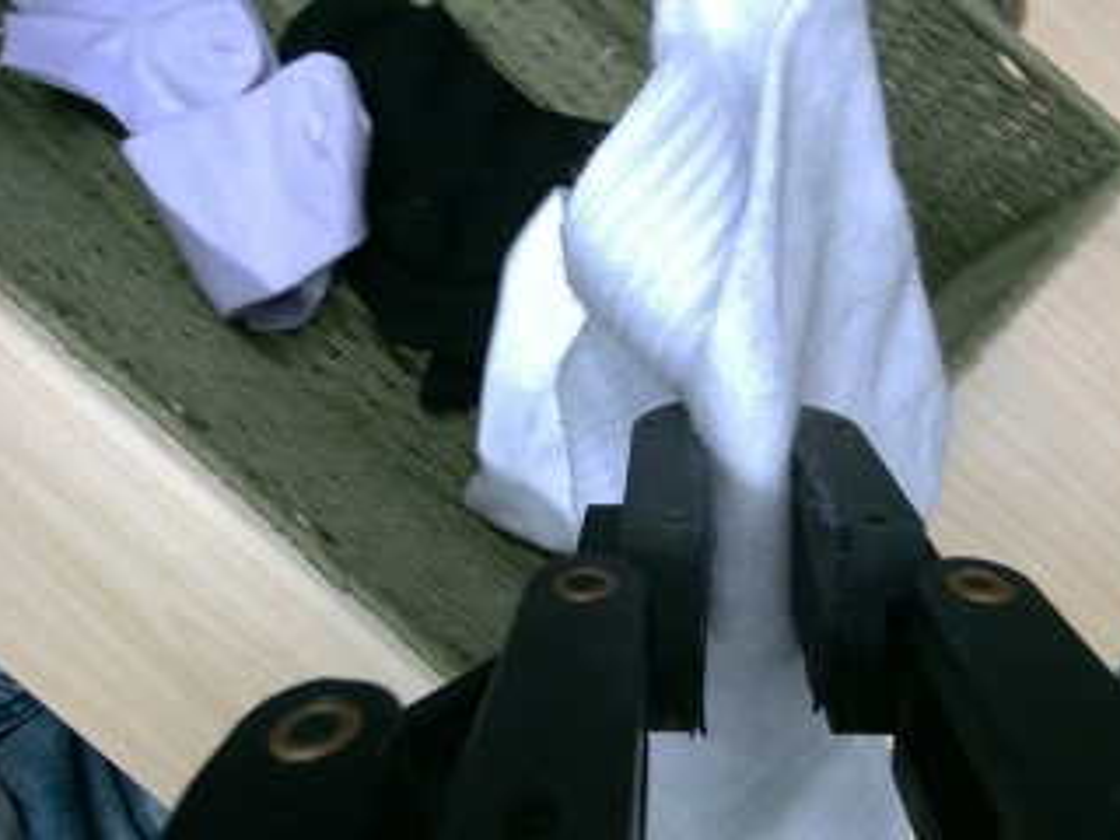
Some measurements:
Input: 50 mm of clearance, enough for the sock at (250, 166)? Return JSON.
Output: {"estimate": false}
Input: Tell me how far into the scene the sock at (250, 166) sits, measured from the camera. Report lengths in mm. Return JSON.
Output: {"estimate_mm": 304}
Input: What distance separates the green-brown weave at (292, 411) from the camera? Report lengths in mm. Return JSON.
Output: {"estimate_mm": 296}
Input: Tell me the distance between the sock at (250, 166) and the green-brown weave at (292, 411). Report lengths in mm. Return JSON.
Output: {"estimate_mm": 101}
